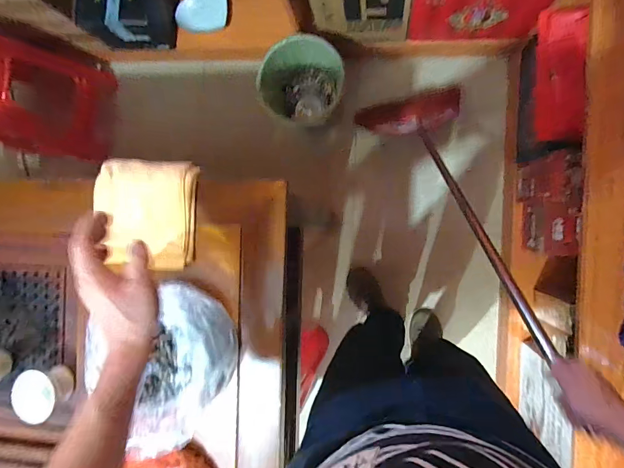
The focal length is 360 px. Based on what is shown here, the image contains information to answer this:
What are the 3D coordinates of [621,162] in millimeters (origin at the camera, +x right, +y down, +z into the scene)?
(636, -148, 714)

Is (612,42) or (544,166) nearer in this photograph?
(612,42)

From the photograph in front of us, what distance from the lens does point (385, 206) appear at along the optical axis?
1.31m

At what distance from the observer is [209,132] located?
1588 millimetres

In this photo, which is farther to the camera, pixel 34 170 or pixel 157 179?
pixel 34 170

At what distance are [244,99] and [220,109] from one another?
110 millimetres

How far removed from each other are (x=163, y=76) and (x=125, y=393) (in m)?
1.37

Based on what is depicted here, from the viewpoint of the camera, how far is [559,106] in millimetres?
863

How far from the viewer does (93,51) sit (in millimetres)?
1333

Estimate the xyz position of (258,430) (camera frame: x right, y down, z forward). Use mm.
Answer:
(-85, 316, 592)

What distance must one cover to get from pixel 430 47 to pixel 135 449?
1.31m

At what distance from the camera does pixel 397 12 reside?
3.360ft

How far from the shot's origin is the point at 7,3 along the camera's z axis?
1139mm

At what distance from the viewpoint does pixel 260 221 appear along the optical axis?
0.56 meters

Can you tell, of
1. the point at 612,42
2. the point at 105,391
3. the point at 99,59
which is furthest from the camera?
the point at 99,59

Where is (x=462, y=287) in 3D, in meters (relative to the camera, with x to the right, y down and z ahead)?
(0.526, 0.185, 1.242)

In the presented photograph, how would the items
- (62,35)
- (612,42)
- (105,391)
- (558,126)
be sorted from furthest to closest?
(62,35) → (558,126) → (612,42) → (105,391)

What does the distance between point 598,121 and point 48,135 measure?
2064mm

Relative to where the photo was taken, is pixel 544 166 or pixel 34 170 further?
pixel 34 170

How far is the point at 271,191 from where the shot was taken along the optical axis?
548mm

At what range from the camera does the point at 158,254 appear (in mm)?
566

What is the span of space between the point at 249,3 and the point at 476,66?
868 mm

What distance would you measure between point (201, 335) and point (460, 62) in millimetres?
1209
